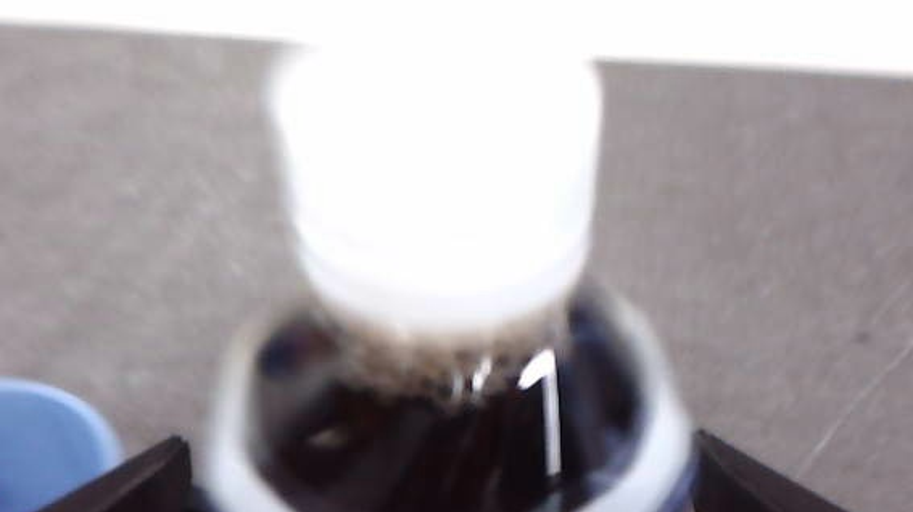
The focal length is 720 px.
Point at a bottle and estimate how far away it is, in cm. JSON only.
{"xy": [451, 461], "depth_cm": 7.6}
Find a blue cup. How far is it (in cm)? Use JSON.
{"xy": [0, 446], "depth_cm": 18.0}
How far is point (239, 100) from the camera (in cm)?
51.5
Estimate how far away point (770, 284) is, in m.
0.358
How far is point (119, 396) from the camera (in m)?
0.312
